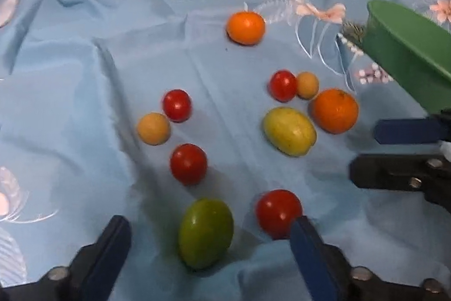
To set a cup at the far left of the pair in the image, next to which object should it go, the orange located at (333, 110) or the green fruit located at (205, 238)? Answer: The green fruit
If the photo were cut vertically halfway between the orange located at (333, 110) and the green fruit located at (205, 238), would the orange located at (333, 110) be on the right or left piece? Answer: Right
Treating the picture as a map oriented with south at the top, which is further south: the orange located at (333, 110) or the green fruit located at (205, 238)? Answer: The orange
Assuming grippers parked at each side edge of the image and the closer one picks things up, will the left gripper pick up the light blue flowered cloth located at (25, 151)? Answer: Yes
If you cropped rows off the top of the photo one at a time, which of the orange located at (333, 110) or the small red fruit located at (188, 165) would disappear first? Answer: The orange
